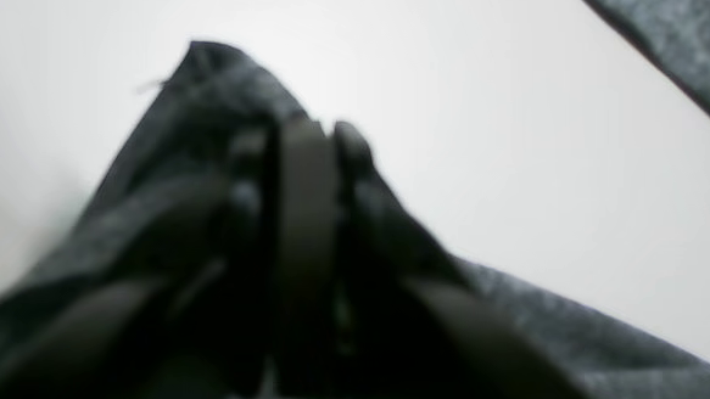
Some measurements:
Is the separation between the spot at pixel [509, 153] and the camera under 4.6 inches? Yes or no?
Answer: No
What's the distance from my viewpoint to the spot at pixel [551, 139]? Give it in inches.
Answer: Roughly 8.7 inches
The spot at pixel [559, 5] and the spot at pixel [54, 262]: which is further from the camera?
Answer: The spot at pixel [559, 5]
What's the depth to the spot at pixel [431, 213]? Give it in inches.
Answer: Roughly 7.8 inches
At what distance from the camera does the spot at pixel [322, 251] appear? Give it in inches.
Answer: Roughly 3.7 inches
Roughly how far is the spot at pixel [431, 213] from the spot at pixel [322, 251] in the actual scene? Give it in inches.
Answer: Roughly 4.2 inches
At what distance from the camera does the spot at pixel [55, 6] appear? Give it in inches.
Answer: Roughly 6.7 inches
